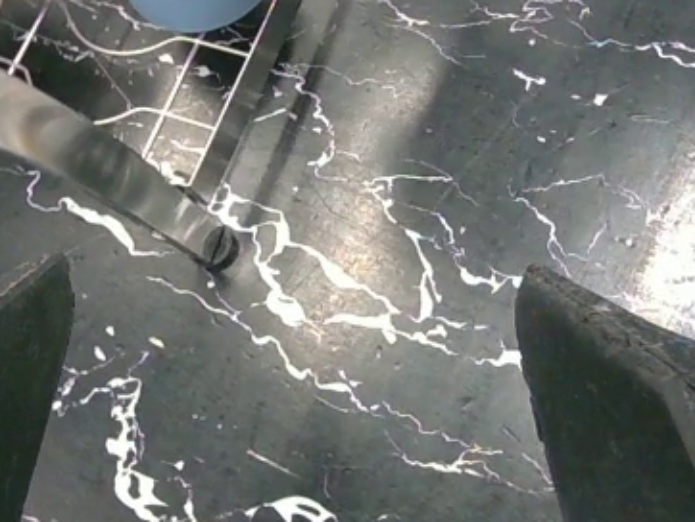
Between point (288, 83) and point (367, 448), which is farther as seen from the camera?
point (288, 83)

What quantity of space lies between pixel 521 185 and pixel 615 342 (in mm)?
256

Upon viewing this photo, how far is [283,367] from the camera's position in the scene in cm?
34.9

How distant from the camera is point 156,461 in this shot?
0.346 metres

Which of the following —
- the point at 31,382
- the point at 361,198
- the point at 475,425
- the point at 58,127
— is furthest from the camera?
the point at 361,198

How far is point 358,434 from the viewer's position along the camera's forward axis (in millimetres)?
340

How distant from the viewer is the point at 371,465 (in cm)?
33.7

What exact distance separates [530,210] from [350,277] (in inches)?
3.49

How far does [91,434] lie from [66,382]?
0.028m

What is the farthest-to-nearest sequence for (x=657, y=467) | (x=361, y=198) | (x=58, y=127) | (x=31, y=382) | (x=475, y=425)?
(x=361, y=198)
(x=475, y=425)
(x=58, y=127)
(x=31, y=382)
(x=657, y=467)

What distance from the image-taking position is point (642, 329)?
111 mm

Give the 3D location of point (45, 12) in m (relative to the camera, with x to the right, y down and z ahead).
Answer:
(-0.167, -0.137, 0.396)

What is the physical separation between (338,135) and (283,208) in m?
0.045

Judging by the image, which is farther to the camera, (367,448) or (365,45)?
(365,45)

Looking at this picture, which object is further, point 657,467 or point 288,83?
point 288,83

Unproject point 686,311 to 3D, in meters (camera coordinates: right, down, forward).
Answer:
(0.146, 0.021, 0.337)

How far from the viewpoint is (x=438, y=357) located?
0.343 meters

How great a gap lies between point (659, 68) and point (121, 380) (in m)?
0.294

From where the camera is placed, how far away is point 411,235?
355 millimetres

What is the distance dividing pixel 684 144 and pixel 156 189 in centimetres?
24.0

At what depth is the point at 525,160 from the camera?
1.169 feet

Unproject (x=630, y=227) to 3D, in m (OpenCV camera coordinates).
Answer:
(0.127, -0.016, 0.346)

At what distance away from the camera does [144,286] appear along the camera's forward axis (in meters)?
0.362
